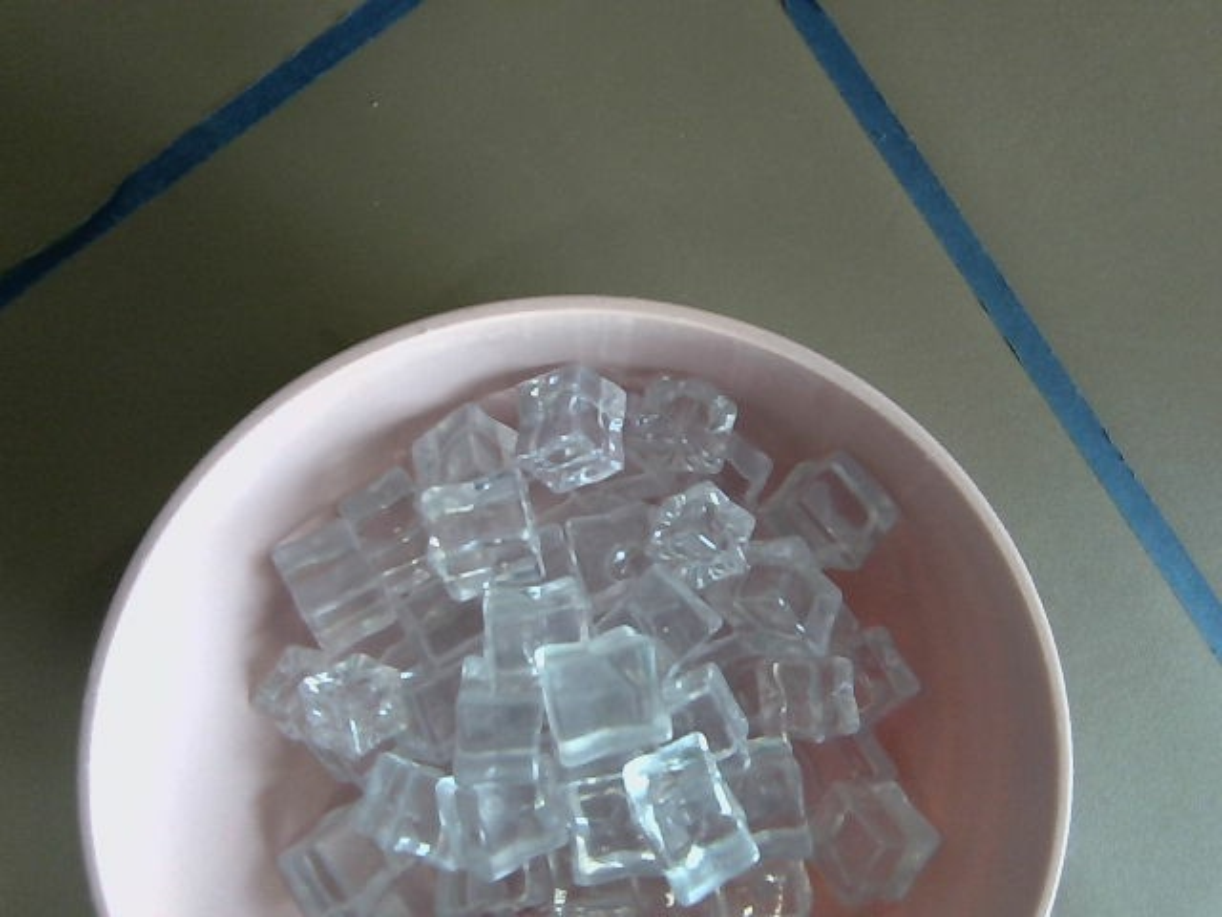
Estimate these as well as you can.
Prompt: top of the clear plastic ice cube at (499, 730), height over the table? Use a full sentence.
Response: Measured up from the table, the highest point of the clear plastic ice cube at (499, 730) is at 74 millimeters.

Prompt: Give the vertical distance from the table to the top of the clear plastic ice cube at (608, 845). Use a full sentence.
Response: The top of the clear plastic ice cube at (608, 845) is 75 millimeters above the table.

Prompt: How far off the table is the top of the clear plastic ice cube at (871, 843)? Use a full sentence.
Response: The top of the clear plastic ice cube at (871, 843) is 65 millimeters above the table.

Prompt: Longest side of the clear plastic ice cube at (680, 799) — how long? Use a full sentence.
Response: A ruler laid along the clear plastic ice cube at (680, 799) would read about 32 millimeters.

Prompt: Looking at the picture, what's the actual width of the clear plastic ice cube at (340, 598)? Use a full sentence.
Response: The span of the clear plastic ice cube at (340, 598) from edge to edge is 19 millimeters.

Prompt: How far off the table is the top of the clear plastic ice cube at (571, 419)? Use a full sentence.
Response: Measured up from the table, the highest point of the clear plastic ice cube at (571, 419) is at 62 millimeters.

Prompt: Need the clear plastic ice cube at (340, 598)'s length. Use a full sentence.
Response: Measured along its longest side, the clear plastic ice cube at (340, 598) is about 29 millimeters.

